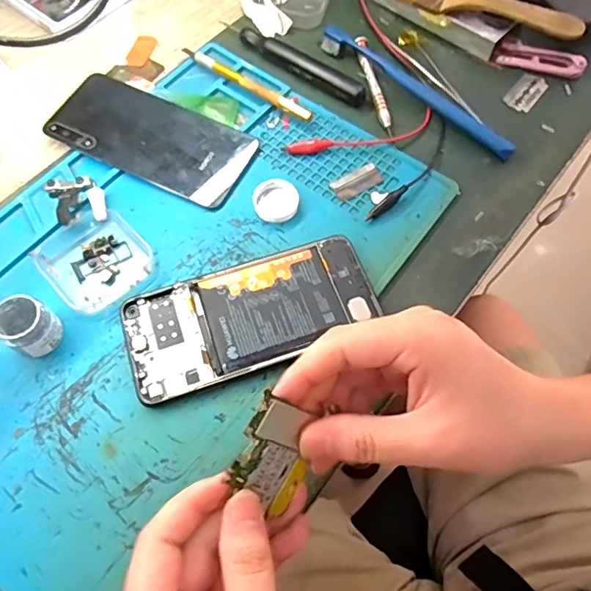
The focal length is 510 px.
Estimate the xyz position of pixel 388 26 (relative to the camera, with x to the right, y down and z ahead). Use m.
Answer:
(0.083, -0.240, 0.451)

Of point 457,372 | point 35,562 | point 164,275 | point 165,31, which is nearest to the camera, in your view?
point 457,372

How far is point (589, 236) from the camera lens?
182.0 cm

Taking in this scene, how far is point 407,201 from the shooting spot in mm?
366

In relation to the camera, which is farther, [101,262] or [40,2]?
[40,2]

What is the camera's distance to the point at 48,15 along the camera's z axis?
44.7 centimetres

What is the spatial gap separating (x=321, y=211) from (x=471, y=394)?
0.19 meters

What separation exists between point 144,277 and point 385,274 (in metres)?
0.16

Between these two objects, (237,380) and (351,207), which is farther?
(351,207)

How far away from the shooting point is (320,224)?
14.03 inches

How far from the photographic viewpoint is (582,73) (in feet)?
1.35

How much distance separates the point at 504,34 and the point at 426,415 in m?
0.35

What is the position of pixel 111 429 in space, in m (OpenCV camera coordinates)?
(-0.108, 0.078, 0.296)

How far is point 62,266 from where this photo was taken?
13.40 inches

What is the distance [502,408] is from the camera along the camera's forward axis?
21.7 cm

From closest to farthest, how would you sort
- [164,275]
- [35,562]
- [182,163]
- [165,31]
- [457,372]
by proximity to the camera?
[457,372]
[35,562]
[164,275]
[182,163]
[165,31]

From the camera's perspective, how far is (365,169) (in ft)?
1.24

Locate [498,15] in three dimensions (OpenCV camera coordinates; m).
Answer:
(0.167, -0.230, 0.414)

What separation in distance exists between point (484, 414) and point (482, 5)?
35.9 centimetres

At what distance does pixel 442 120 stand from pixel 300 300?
195mm

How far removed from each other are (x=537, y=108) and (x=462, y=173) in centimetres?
10.0

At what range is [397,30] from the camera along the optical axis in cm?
44.6

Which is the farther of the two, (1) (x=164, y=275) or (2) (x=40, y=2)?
(2) (x=40, y=2)
